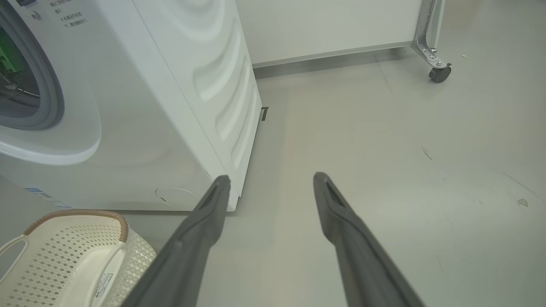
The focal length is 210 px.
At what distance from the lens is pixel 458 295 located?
32.7cm

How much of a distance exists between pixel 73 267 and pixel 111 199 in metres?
0.184

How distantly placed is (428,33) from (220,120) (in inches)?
33.32

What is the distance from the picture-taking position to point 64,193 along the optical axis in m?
0.513

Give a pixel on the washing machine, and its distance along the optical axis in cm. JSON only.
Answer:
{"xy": [170, 107], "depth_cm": 28.7}

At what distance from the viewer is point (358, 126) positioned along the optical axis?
637 millimetres

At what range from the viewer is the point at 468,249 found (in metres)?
0.369

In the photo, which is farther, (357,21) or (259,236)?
(357,21)

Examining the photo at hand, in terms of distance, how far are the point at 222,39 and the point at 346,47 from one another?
1.883 feet

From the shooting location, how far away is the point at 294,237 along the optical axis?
1.463 ft

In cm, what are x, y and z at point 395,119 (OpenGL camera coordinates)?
(36.8, 9.9, -63.1)

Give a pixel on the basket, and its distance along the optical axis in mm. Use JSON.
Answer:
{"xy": [64, 247], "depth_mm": 470}

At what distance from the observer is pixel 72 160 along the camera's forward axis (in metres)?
0.397

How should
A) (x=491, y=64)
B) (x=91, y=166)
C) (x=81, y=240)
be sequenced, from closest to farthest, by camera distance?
(x=91, y=166)
(x=81, y=240)
(x=491, y=64)

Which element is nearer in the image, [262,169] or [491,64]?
[262,169]

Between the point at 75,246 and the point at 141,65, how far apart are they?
51.9 centimetres

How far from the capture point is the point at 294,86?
859 mm

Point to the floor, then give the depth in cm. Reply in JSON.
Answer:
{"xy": [384, 170], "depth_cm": 51.7}

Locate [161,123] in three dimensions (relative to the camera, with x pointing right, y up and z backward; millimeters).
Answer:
(-151, 39, -287)

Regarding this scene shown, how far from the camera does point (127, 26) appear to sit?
22.1 centimetres
